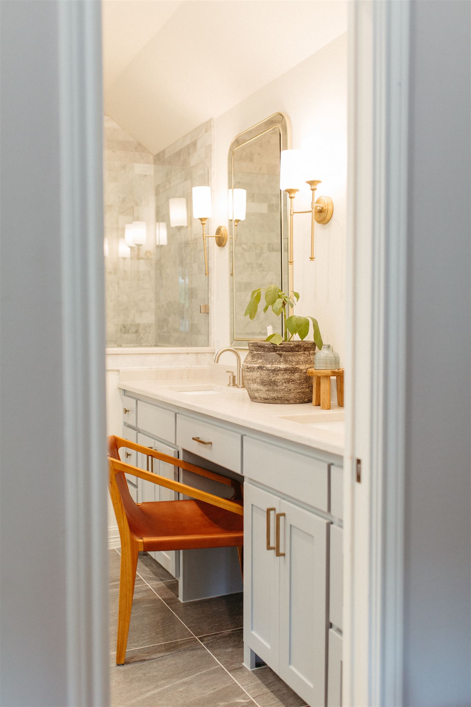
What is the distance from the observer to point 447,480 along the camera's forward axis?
3.54ft

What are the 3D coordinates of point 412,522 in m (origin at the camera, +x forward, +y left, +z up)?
(1.05, -0.32, -0.31)

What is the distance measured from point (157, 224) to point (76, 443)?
3101 millimetres

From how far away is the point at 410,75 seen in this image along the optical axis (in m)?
1.01

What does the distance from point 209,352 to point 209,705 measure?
6.65ft

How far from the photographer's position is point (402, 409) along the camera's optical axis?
3.34 ft

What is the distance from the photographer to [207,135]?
133 inches

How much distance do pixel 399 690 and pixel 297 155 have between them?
6.41 feet

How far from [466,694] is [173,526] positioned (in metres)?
1.16

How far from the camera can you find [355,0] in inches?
40.5

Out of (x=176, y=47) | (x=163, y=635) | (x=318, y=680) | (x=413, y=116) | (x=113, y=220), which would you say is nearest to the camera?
(x=413, y=116)

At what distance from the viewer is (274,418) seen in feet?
6.06

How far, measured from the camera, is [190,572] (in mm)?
2406

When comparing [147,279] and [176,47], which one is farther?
[147,279]

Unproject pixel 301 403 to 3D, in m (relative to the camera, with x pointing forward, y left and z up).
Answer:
(2.28, -0.26, -0.19)

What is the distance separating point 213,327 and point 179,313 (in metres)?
0.29

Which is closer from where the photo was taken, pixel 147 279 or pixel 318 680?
pixel 318 680

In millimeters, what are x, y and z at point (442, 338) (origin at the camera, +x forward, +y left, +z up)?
(1059, -378, 27)

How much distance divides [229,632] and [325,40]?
2303mm

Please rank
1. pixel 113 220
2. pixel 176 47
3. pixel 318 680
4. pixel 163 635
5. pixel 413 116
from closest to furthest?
pixel 413 116 < pixel 318 680 < pixel 163 635 < pixel 176 47 < pixel 113 220

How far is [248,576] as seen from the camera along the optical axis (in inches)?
74.1

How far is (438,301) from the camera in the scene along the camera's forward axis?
105cm
